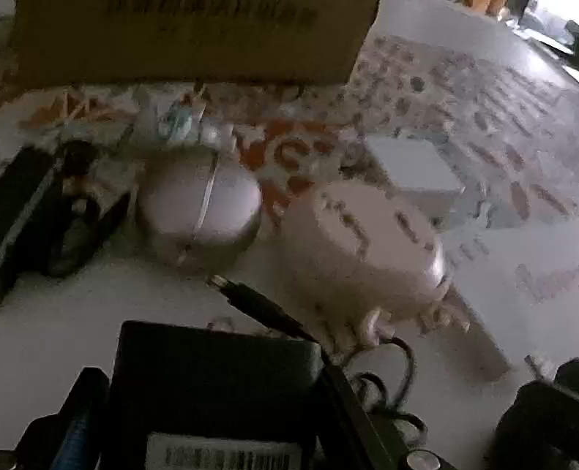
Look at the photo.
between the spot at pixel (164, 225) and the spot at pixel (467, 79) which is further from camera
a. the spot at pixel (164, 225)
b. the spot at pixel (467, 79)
b. the spot at pixel (467, 79)
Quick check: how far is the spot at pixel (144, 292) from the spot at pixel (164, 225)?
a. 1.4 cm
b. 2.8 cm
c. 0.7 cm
b. 2.8 cm
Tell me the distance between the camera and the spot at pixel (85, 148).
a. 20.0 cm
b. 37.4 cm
a. 20.0 cm
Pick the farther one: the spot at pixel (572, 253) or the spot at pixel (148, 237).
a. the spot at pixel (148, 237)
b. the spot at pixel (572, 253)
b. the spot at pixel (572, 253)
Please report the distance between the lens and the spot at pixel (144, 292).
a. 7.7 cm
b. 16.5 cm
b. 16.5 cm
